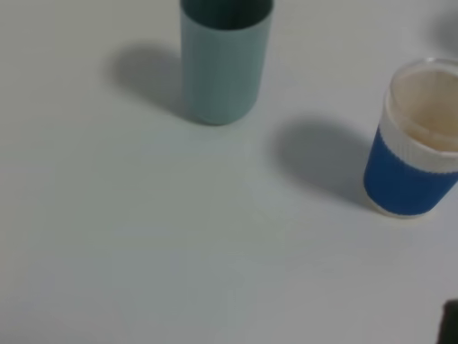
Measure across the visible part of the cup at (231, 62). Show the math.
Real size ≈ 6.0 cm
Endpoints: (182, 62), (263, 62)
Size in the image = 263 − 182 = 81 px
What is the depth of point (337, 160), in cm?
42.1
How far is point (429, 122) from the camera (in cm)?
33.9
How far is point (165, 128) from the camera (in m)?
0.444
